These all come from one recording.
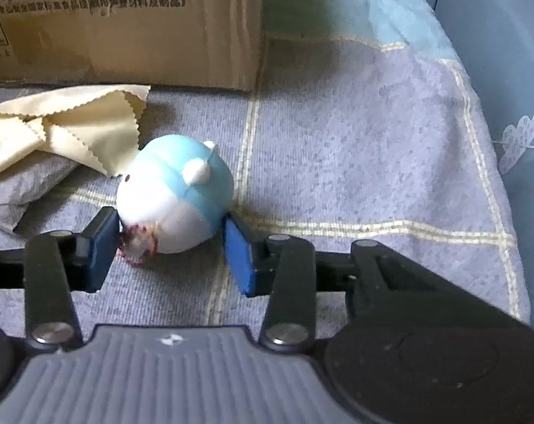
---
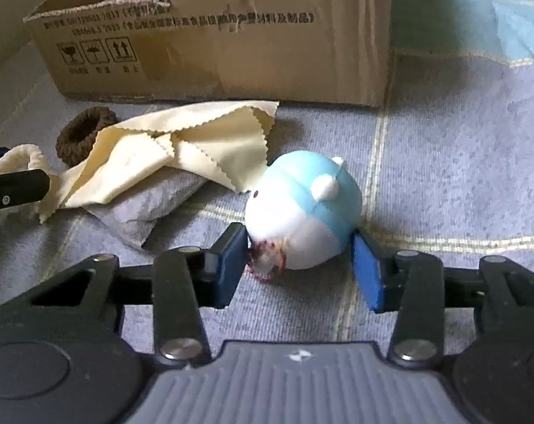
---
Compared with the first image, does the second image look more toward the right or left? Left
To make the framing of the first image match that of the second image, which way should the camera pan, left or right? Left
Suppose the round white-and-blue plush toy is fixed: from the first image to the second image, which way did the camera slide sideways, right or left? Left
